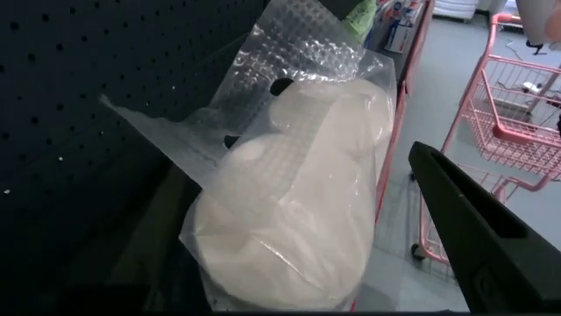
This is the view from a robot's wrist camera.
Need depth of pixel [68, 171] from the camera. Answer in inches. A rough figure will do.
13 inches
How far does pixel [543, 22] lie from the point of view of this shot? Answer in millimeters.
500 millimeters
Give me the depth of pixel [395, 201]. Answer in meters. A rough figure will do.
1.51 meters
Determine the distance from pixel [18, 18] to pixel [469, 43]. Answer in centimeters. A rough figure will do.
397 centimeters
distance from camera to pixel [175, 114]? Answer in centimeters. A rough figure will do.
44 centimeters
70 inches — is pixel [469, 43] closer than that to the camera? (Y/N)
N
